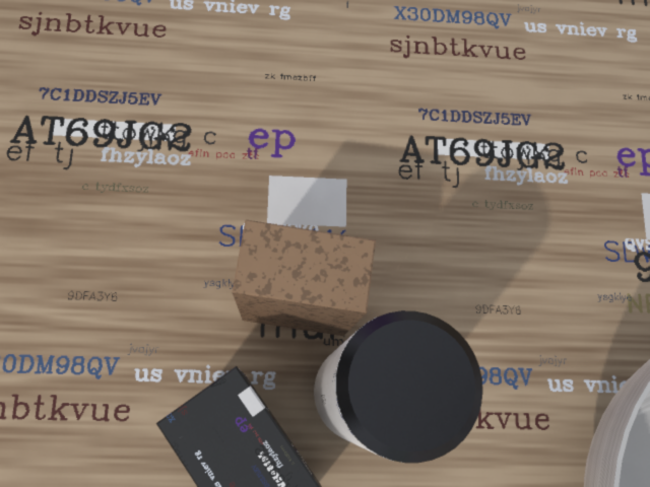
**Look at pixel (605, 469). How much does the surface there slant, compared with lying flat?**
85°.

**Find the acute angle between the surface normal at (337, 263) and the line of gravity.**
0°.

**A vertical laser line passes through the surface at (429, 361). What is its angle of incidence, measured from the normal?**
0°.

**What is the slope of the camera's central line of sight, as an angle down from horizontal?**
75°.

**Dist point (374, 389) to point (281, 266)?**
7.3 centimeters.

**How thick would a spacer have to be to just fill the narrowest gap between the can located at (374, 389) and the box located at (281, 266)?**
0.6 centimeters.

